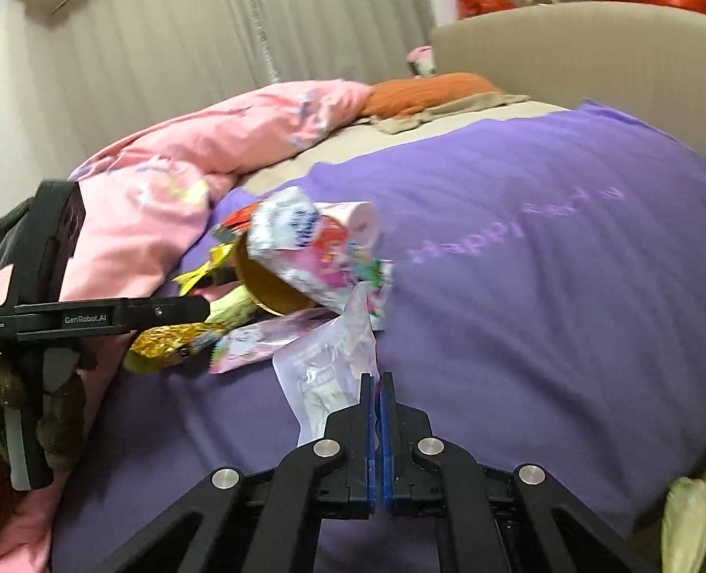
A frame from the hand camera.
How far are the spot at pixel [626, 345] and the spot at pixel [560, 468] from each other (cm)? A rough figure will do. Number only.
9
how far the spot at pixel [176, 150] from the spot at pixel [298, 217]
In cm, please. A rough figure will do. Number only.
50
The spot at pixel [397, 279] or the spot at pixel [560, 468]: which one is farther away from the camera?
spot at pixel [397, 279]
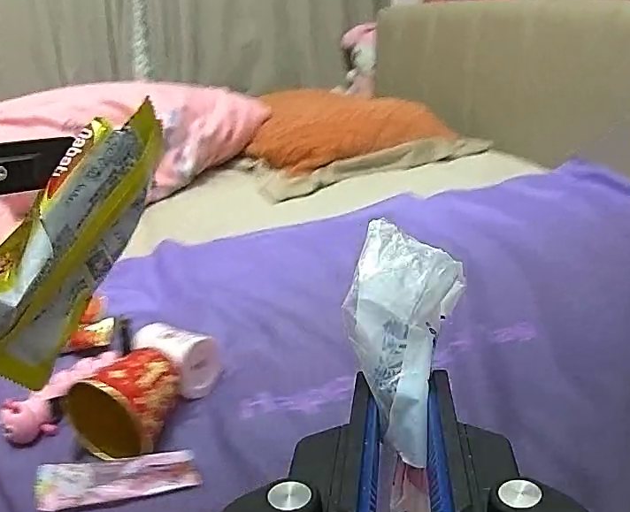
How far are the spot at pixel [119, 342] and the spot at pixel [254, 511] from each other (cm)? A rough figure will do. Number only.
43
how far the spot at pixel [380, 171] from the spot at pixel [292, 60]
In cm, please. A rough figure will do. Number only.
146
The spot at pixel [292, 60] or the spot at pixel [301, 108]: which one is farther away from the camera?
spot at pixel [292, 60]
